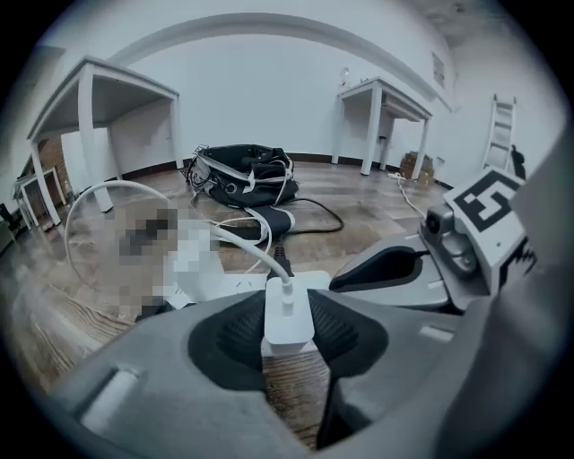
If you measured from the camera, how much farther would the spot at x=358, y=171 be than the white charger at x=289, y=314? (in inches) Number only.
39.0

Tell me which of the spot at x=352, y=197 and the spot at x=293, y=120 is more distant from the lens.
spot at x=293, y=120

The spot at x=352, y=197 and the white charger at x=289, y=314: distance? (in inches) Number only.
20.8

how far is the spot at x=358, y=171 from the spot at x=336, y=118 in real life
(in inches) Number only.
25.9

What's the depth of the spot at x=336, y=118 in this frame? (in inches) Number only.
45.4

